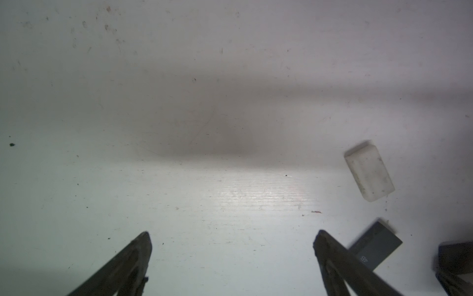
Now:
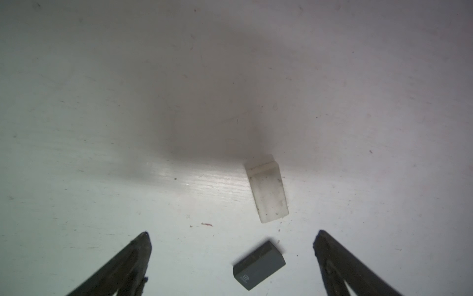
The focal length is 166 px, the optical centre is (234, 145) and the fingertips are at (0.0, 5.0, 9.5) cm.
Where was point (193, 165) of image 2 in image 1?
[298, 162]
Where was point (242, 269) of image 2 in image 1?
[358, 251]
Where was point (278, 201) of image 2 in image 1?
[382, 179]
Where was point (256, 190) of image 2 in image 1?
[359, 171]
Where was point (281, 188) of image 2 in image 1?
[383, 166]
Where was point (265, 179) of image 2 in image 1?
[365, 160]
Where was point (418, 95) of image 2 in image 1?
out of view
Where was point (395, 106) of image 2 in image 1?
out of view
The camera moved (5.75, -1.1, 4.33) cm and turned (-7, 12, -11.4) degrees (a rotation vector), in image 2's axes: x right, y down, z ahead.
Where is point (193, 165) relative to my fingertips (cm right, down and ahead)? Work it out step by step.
In image 1: (298, 162)
Lens distortion: small
Corrected for the turn = (298, 162) rotated by (7, -12, 11.4) degrees = (258, 150)
Shift in x = 258 - 193 = 65 px
Pixels from centre = 258 - 234 = 24 px
Depth = (focal length * move right - pixels from centre * move ahead) / shift = (166 * 5.75 - 24 * 4.33) / 65 = (954.5 - 103.92) / 65 = 850.58 / 65 = 13.1 cm
Right of the camera = (x - centre x) * depth / focal length = (193 - 234) * 13.1 / 166 = -3.2 cm
Down from the camera = (y - centre y) * depth / focal length = (165 - 145) * 13.1 / 166 = 1.6 cm
Offset = (right, down, depth) - fingertips = (-3.2, 1.6, 13.1) - (0.0, 5.0, 9.5) = (-3.2, -3.4, 3.6) cm
Is that point where the fingertips would close? no
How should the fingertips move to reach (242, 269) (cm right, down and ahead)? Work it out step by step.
In image 1: (358, 251)
Lens distortion: small
Corrected for the turn = (358, 251) rotated by (7, -12, 11.4) degrees = (288, 231)
Shift in x = 288 - 242 = 46 px
Pixels from centre = 288 - 234 = 54 px
Depth = (focal length * move right - pixels from centre * move ahead) / shift = (166 * 5.75 - 54 * 4.33) / 46 = (954.5 - 233.82) / 46 = 720.68 / 46 = 15.7 cm
Right of the camera ~ 0.8 cm
Down from the camera ~ 10.9 cm
Offset = (right, down, depth) - fingertips = (0.8, 10.9, 15.7) - (0.0, 5.0, 9.5) = (0.8, 5.9, 6.2) cm
Is that point where the fingertips would close? no
